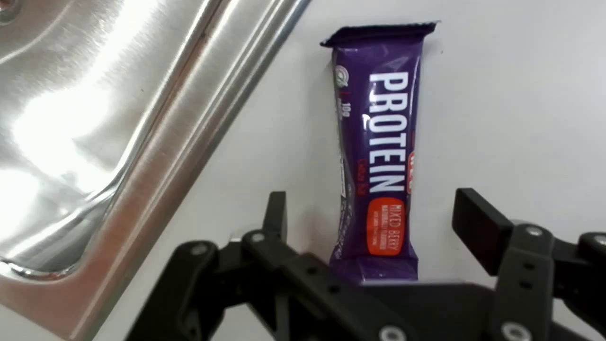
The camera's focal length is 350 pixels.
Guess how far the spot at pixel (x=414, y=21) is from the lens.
About 15.9 centimeters.
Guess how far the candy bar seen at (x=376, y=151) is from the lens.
About 16.4 centimeters.
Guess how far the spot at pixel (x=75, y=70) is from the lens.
About 30.1 centimeters.
